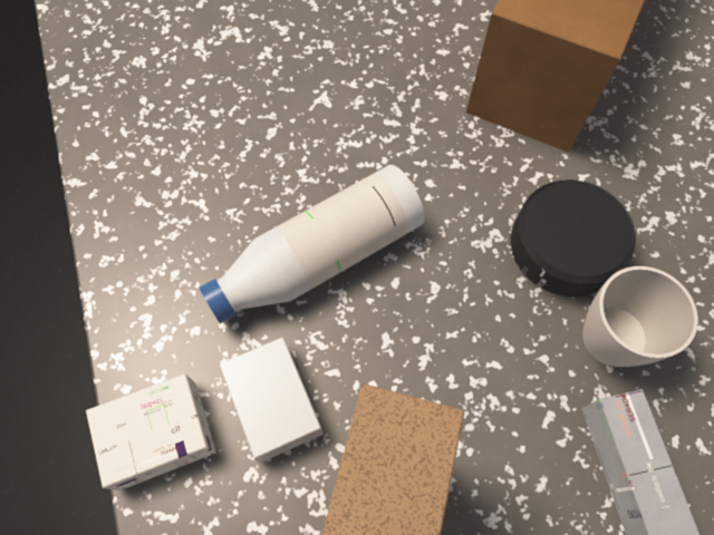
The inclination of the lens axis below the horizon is 67°.
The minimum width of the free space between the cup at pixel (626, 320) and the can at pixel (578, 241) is 7 millimetres.
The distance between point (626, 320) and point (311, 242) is 235 millimetres.
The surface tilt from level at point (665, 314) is 81°.
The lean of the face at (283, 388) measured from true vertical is 90°.
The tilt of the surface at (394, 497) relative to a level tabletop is 0°.
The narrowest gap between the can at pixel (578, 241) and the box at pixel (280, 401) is 183 millimetres.
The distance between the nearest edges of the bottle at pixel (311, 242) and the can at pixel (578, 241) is 69 millimetres.
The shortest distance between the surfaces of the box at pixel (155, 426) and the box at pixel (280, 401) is 22 millimetres.
